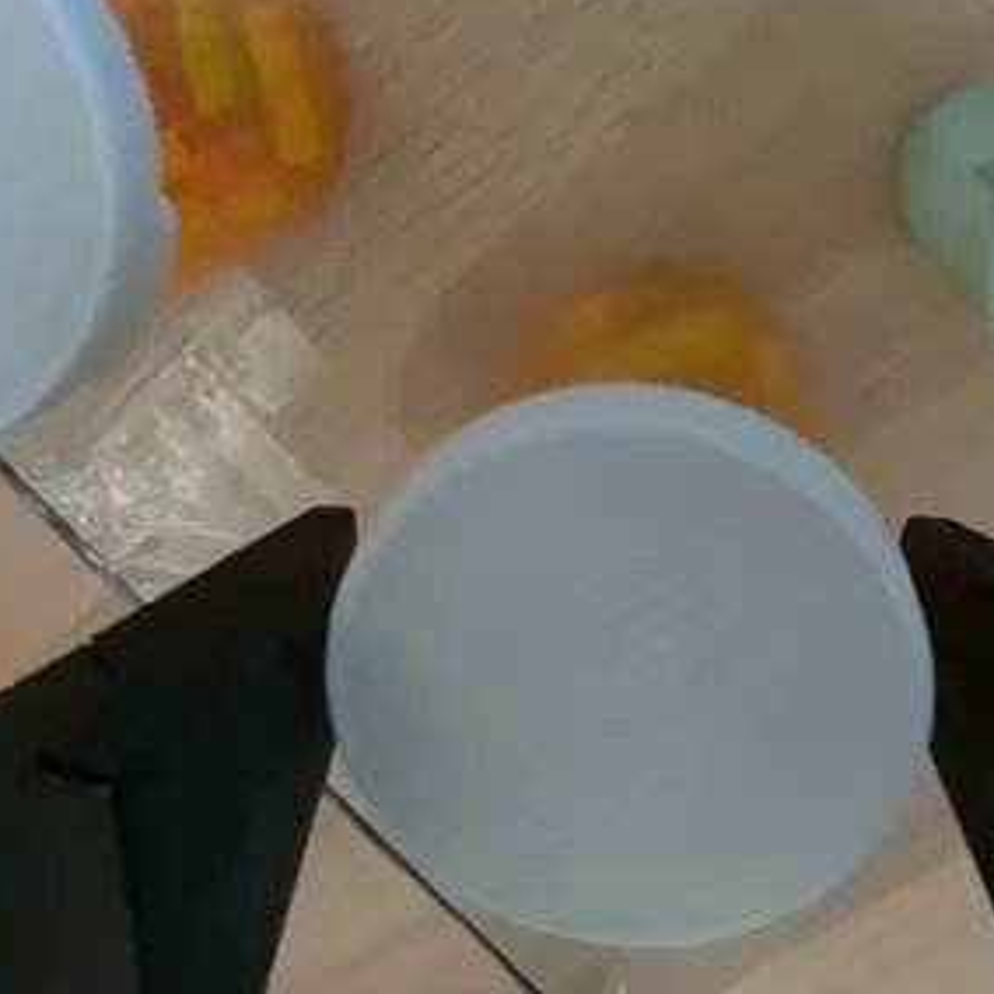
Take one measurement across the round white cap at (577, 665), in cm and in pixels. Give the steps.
Real span ≈ 4.4 cm
Opposite edges: (330, 665), (929, 665)
Span in pixels = 929 - 330 = 599 px
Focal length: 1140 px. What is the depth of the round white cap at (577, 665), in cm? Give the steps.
Depth = focal length * real span / span in pixels = 1140 * 4.4 / 599 = 8.4 cm
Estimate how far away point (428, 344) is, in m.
0.147
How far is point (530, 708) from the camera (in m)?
0.084
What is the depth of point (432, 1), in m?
0.134
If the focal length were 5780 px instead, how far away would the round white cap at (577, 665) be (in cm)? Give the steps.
Depth = focal length * real span / span in pixels = 5780 * 4.4 / 599 = 42.5 cm
